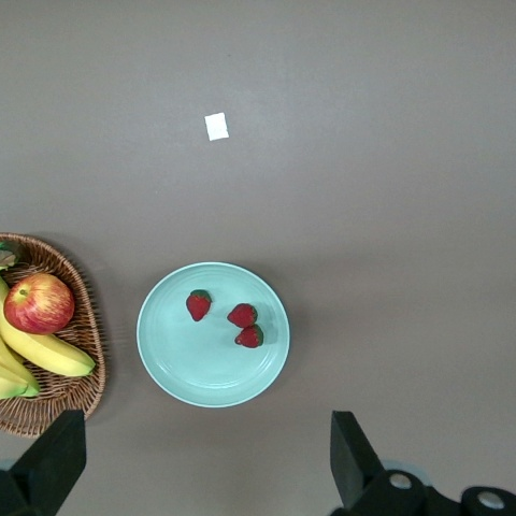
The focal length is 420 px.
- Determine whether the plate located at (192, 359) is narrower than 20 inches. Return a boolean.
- true
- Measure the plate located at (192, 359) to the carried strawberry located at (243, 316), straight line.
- around 4.0 inches
